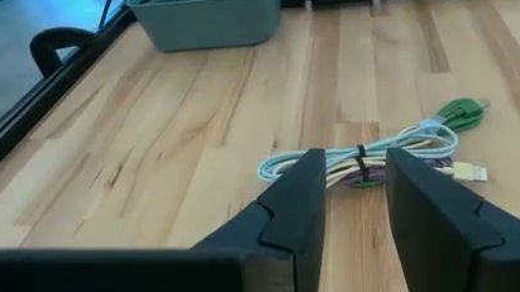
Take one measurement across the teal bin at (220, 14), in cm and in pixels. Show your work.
Physical span ≈ 20.1 cm
Opposite edges: (135, 15), (279, 0)
Apparent span = √((279 - 135)² + (15 - 0)²) = 145 px
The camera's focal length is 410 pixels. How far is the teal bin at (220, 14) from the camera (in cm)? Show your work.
Distance from the camera = focal length × physical span / apparent span = 410 × 20.1 / 145 = 56.8 cm
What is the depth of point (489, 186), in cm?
34.2
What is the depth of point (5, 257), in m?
0.035
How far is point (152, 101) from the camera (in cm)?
50.9
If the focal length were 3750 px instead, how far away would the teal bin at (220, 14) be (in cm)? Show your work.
Distance from the camera = focal length × physical span / apparent span = 3750 × 20.1 / 145 = 519.8 cm
